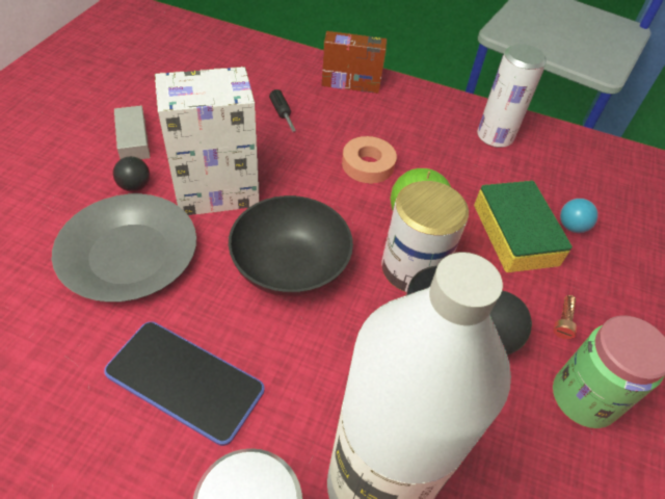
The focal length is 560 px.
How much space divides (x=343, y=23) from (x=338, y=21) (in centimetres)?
2.8

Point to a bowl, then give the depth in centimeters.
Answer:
[290,245], 65.1 centimeters

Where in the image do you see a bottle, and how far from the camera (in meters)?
(421, 387), 0.277 meters

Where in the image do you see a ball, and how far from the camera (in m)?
[579,215], 0.671 m

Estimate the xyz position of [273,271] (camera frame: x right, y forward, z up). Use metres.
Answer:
(-0.066, 0.626, -0.025)

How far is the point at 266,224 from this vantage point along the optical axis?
64.9cm

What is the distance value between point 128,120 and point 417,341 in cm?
59.9

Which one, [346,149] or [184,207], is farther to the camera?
[346,149]

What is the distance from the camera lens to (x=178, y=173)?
618 millimetres

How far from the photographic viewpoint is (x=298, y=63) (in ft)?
2.911

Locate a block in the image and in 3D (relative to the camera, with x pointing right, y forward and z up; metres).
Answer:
(131, 132), at (-0.259, 0.723, 0.151)

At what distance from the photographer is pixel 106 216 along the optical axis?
64.9 cm

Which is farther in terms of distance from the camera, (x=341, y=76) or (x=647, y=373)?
(x=341, y=76)

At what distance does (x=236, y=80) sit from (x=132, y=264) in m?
0.230

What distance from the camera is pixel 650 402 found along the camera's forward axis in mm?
564

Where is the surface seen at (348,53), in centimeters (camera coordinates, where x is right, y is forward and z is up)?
(2.3, 80.6, 28.1)

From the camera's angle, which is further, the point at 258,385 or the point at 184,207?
the point at 184,207

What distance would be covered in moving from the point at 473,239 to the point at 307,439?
1.041 ft

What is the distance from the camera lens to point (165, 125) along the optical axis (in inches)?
22.27

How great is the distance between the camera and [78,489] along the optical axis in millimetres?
475

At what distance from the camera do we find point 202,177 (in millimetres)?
631
